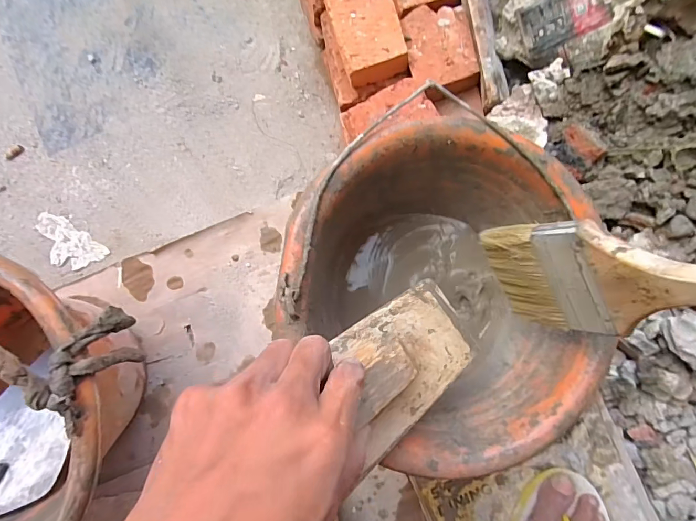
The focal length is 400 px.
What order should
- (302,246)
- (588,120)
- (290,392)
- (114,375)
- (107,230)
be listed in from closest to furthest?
(290,392), (302,246), (114,375), (588,120), (107,230)

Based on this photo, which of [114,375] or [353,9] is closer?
[114,375]

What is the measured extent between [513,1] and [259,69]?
373mm

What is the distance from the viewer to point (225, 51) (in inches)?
25.24

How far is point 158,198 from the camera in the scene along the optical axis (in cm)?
61.7

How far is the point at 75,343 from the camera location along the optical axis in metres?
0.27

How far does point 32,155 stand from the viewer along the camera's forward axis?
62.6cm

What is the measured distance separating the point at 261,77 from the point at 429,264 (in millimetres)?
430

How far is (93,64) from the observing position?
0.64 meters

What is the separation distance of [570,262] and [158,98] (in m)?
0.64

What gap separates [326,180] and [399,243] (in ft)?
0.53

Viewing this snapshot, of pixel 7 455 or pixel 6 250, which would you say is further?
pixel 6 250

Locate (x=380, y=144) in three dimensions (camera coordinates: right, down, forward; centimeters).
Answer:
(2.4, -8.4, 29.0)

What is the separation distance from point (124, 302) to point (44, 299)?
0.17m

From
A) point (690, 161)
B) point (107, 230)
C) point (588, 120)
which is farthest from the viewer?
point (107, 230)

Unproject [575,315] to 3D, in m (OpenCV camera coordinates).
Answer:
(0.142, 0.034, 0.249)

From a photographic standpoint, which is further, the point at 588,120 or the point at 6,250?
the point at 6,250

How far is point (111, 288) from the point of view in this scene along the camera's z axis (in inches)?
17.58

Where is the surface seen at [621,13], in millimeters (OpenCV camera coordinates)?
(268, -242, 391)

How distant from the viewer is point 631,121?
16.93 inches

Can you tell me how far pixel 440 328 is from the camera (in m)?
0.30

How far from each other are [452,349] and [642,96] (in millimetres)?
351

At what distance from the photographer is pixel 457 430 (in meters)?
0.30
